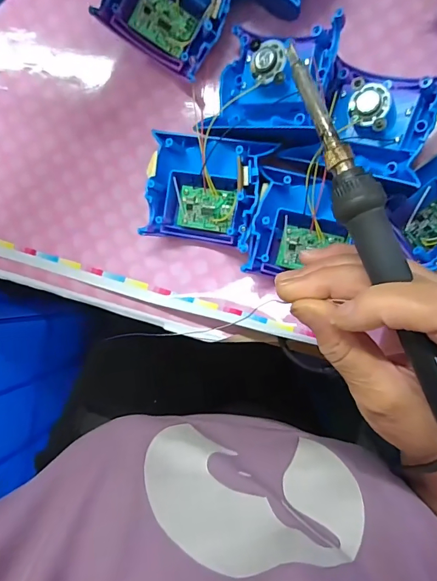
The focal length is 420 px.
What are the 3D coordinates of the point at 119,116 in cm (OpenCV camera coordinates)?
(-7.9, -14.0, 34.1)

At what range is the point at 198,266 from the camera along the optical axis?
33.2 centimetres

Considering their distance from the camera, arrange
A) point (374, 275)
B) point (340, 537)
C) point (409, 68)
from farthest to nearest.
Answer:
point (409, 68), point (340, 537), point (374, 275)

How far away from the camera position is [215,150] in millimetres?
309

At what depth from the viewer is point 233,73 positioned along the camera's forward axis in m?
0.315

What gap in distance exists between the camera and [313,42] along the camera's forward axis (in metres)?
0.278

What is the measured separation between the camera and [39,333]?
25.42 inches

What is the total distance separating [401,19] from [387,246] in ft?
0.753

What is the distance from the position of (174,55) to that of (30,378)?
0.509m

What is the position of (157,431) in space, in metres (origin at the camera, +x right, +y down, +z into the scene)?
(-0.042, 0.098, 0.288)

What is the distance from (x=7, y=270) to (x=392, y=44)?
35.1 cm

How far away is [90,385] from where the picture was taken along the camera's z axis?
0.445 m

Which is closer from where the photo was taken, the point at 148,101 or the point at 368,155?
the point at 368,155

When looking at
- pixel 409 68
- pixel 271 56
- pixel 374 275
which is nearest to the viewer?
pixel 374 275

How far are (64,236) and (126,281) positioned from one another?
0.064m

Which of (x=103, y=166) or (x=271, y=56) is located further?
(x=103, y=166)

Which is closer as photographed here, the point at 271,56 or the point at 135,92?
the point at 271,56

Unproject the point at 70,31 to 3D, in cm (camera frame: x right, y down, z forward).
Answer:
(-12.1, -21.2, 34.9)

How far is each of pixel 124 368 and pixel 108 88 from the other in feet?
0.869

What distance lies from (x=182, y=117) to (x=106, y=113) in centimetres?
6.2

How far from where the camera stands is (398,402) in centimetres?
19.5

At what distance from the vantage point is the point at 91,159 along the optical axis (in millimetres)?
343

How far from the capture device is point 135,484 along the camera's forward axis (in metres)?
0.241
